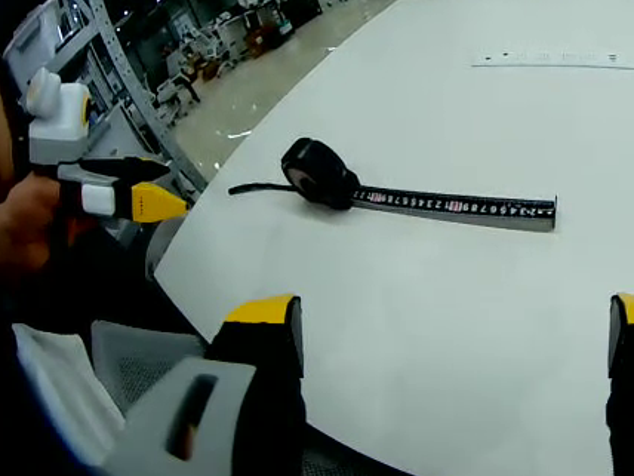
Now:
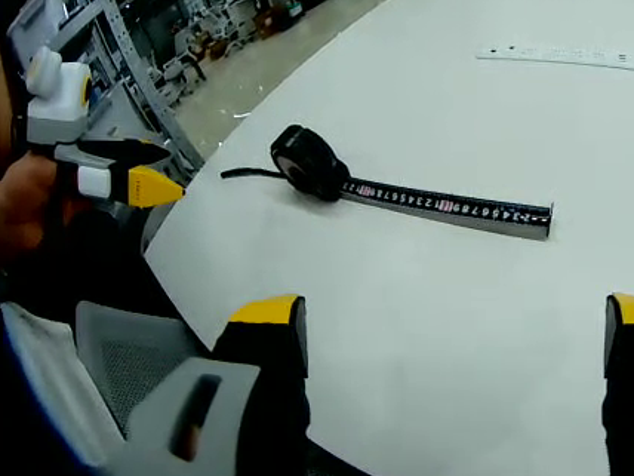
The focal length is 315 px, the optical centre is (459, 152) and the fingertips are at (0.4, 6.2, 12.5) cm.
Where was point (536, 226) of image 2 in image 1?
[542, 219]
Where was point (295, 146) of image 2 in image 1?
[306, 157]
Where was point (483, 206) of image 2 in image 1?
[491, 204]
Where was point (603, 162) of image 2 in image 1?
[601, 157]
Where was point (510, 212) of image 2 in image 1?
[516, 208]
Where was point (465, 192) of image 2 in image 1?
[473, 192]
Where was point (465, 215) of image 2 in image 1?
[474, 214]
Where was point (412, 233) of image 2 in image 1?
[422, 235]
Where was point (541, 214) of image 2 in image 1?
[546, 207]
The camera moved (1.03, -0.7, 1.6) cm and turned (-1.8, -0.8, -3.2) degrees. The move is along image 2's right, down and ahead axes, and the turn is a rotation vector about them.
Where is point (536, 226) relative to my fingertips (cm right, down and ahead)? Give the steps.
In image 1: (542, 219)
Lens distortion: too large to triangulate
Depth ≈ 26.8 cm
Right of the camera ≈ 6.9 cm
Down from the camera ≈ 6.6 cm
Offset = (right, down, depth) - fingertips = (6.9, 6.6, 26.8) - (0.4, 6.2, 12.5) = (6.5, 0.4, 14.3) cm
Would closing now pinch that exact spot? no
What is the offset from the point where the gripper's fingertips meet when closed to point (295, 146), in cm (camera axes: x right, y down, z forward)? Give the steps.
In image 1: (306, 157)
Lens distortion: too large to triangulate
Depth ≈ 30.9 cm
Right of the camera ≈ -17.8 cm
Down from the camera ≈ -0.7 cm
Offset = (right, down, depth) - fingertips = (-17.8, -0.7, 30.9) - (0.4, 6.2, 12.5) = (-18.2, -6.9, 18.4) cm
Would closing now pinch that exact spot? no
